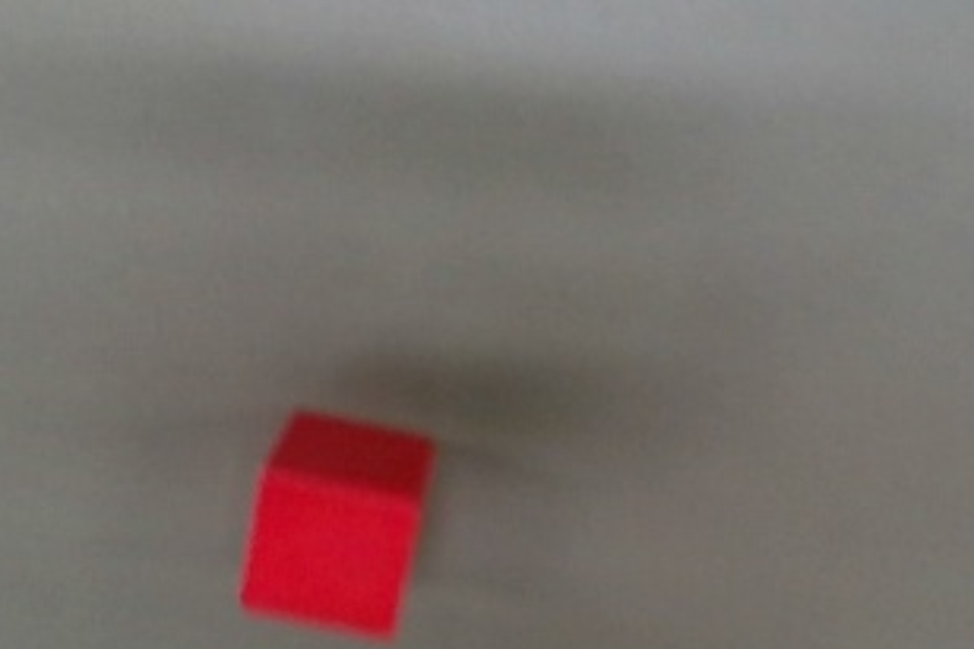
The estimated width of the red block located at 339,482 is 4.9 cm.
